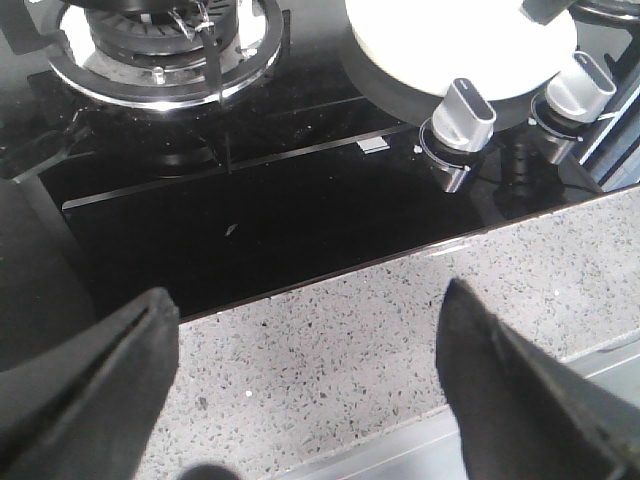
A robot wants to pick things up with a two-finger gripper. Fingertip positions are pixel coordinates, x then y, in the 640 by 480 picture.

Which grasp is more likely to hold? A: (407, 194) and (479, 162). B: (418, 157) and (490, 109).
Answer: B

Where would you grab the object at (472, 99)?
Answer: [[435, 99], [488, 163]]

